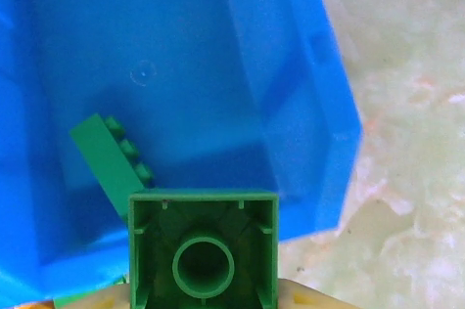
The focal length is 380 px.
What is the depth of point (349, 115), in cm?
12.4
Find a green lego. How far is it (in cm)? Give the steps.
Position in the image: (203, 245)
Endpoints: (131, 288), (276, 288)
Size in pixels = 276 - 131 = 145 px
Physical size ≈ 3.0 cm
Distance from the camera = focal length * physical size / size in pixels = 380 * 3.0 / 145 = 7.9 cm
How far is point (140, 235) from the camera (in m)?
0.080
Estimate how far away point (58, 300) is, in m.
0.201
